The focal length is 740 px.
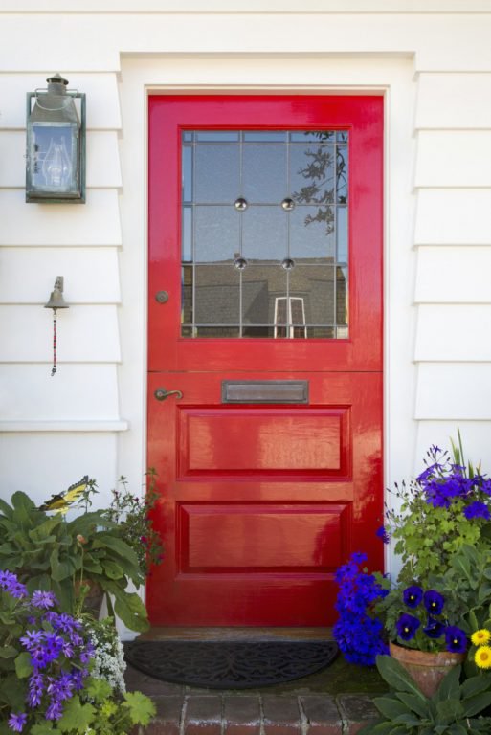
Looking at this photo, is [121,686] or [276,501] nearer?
[121,686]

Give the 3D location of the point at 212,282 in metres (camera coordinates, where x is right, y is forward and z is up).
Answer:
(-0.15, 3.32, 0.38)

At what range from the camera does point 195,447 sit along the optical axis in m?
3.31

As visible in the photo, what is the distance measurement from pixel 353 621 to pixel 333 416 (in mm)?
883

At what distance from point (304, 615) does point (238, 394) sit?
3.38 feet

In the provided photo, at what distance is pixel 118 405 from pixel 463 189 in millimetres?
1755

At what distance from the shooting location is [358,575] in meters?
2.96

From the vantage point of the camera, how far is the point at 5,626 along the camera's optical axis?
7.16ft

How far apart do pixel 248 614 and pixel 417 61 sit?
2.52 meters

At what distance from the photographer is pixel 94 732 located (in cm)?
221

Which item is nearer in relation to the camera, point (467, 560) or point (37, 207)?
point (467, 560)

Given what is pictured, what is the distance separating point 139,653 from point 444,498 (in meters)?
1.39

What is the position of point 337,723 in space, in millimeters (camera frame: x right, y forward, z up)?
(308, 2471, -1192)

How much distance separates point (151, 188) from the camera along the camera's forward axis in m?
3.31

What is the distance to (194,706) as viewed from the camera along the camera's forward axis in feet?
8.38

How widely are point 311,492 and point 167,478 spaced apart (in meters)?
0.65

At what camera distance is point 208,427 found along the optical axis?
130 inches

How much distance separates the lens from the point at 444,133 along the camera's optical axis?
3.17 meters

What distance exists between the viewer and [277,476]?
10.9 ft

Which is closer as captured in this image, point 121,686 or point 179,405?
point 121,686

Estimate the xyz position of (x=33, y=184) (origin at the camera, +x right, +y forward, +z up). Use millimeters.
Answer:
(-876, 3037, 755)
